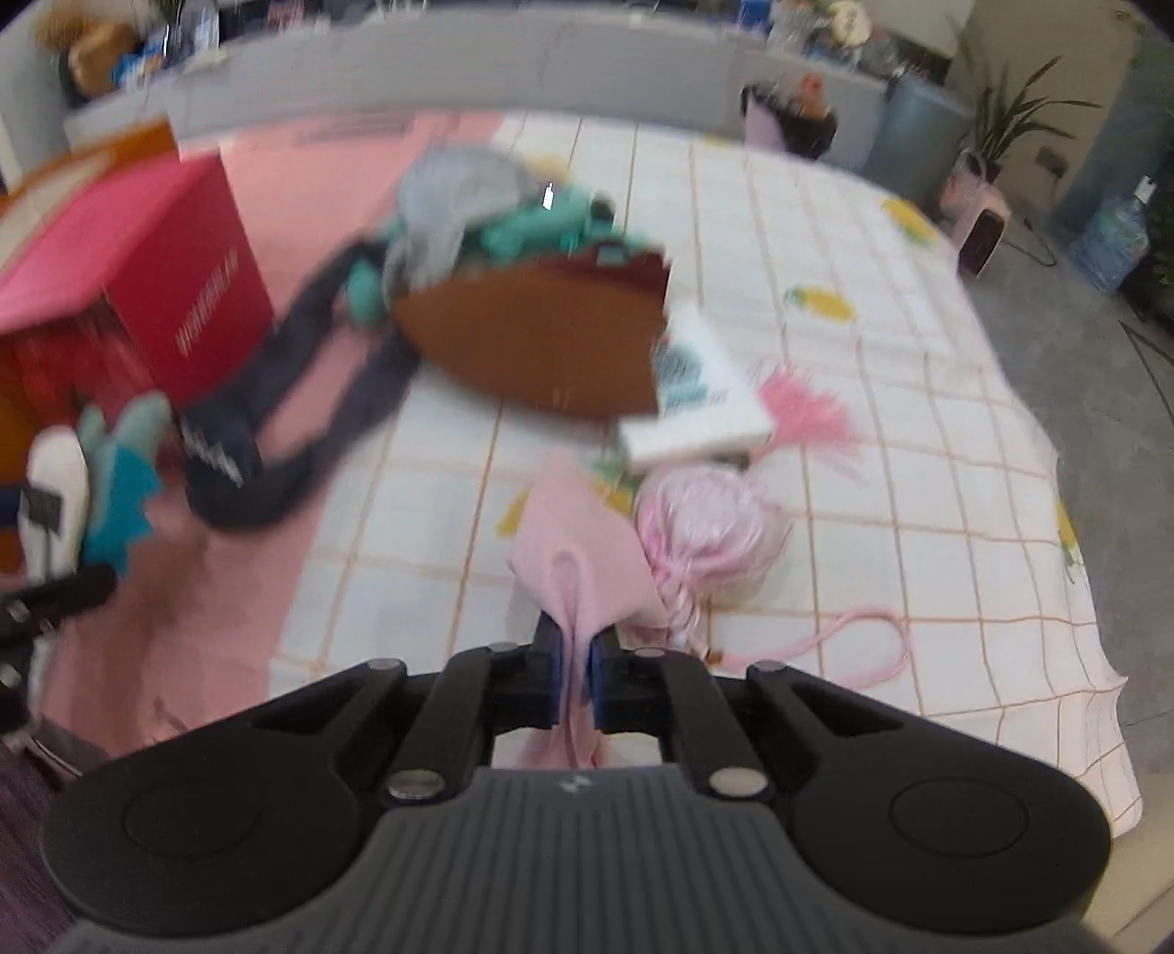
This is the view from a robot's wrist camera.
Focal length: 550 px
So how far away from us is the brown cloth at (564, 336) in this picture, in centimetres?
about 24.8 centimetres

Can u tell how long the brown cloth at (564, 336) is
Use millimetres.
about 127 millimetres

